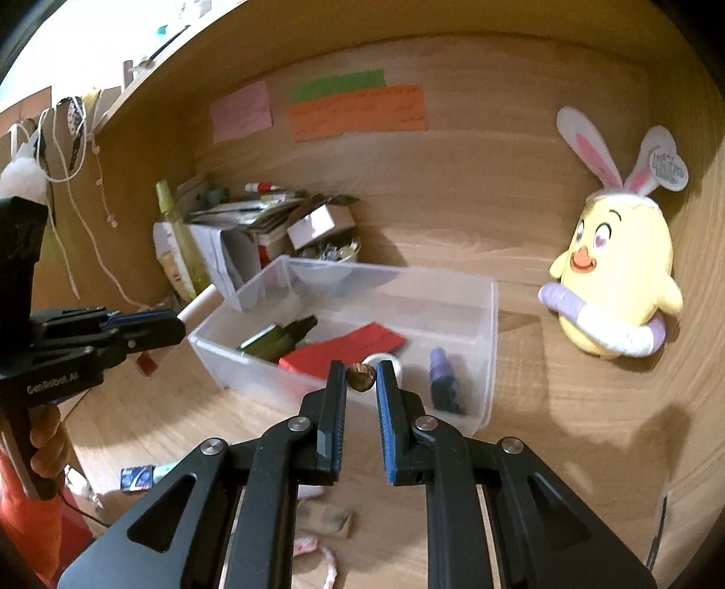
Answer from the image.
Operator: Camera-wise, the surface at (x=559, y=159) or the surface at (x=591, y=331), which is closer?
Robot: surface at (x=591, y=331)
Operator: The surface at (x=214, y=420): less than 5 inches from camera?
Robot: No
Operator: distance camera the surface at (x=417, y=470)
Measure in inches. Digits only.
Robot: 2.4
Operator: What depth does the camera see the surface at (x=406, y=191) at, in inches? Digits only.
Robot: 14.2
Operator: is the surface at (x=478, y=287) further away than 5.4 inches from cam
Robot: Yes
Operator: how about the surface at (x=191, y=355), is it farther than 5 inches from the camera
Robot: Yes
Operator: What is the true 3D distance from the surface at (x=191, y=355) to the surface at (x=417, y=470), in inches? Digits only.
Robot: 14.1
